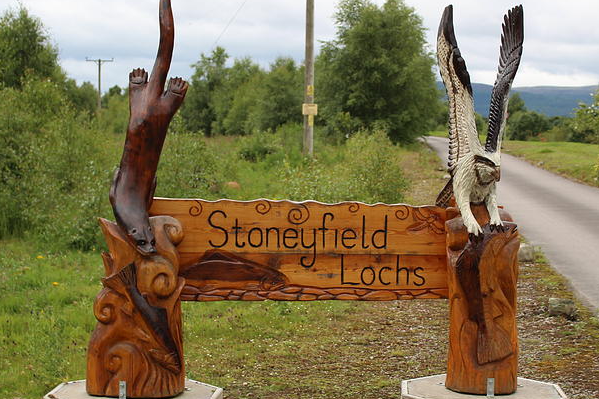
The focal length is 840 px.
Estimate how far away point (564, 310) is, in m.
9.234
